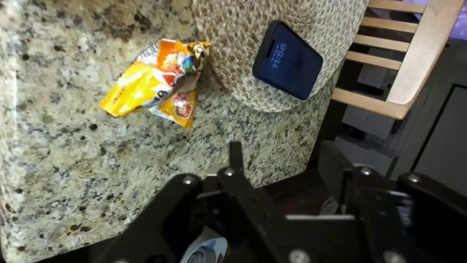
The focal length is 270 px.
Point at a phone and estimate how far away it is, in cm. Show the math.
Pixel: (288, 62)
Opposite edges: (276, 88), (300, 37)
Apparent span = √((300 - 276)² + (88 - 37)²) = 56 px
True span ≈ 7.3 cm
Depth = focal length × true span / apparent span = 270 × 7.3 / 56 = 35.2 cm
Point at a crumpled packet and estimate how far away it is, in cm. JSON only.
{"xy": [144, 87], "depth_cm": 20.1}
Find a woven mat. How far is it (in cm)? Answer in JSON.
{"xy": [233, 48], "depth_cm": 29.8}
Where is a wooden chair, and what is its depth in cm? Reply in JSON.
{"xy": [419, 62], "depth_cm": 61.6}
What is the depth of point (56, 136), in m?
0.212
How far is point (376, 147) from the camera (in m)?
2.802
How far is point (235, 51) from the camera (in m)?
0.302
